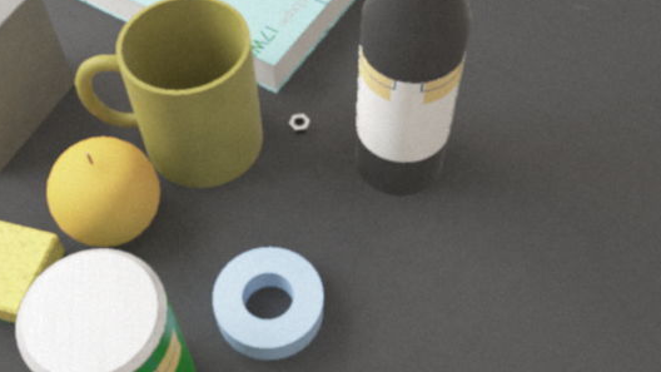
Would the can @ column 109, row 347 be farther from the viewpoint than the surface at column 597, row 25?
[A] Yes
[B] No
B
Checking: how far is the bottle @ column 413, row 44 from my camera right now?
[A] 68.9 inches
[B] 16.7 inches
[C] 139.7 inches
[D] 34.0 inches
B
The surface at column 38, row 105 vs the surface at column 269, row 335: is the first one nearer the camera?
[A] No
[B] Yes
A
